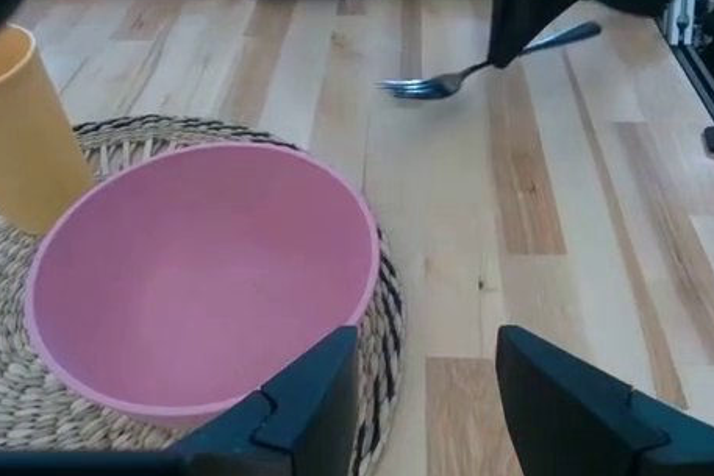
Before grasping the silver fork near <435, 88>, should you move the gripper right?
Yes
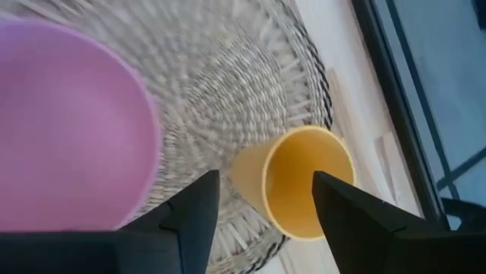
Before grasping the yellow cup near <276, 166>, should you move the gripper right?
Yes
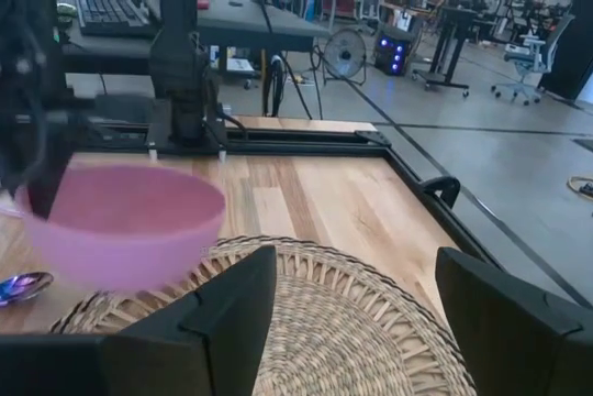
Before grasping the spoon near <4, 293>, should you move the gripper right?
No
